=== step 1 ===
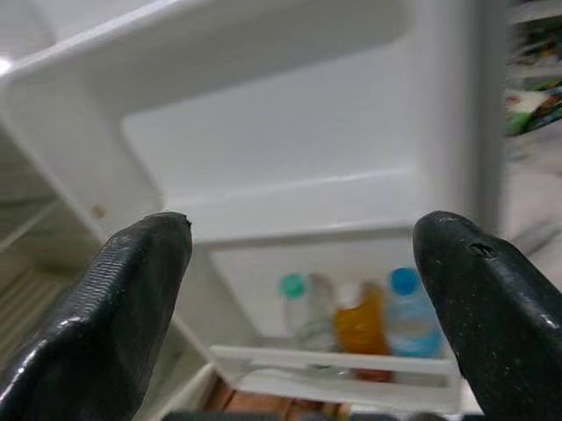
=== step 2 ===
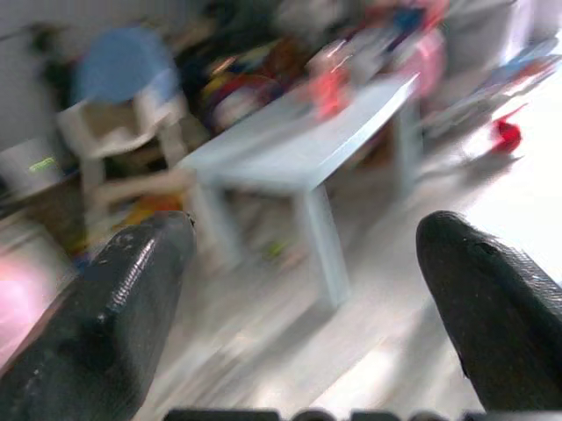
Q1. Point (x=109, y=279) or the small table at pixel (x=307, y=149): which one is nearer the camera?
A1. point (x=109, y=279)

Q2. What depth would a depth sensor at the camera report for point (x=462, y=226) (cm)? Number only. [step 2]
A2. 8.6

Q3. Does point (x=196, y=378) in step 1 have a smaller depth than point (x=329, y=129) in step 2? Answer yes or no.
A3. yes

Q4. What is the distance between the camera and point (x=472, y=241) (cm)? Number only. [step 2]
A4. 7.8

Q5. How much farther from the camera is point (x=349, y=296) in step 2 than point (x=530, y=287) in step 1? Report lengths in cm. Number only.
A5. 103.7

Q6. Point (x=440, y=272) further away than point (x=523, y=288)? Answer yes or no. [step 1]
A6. yes

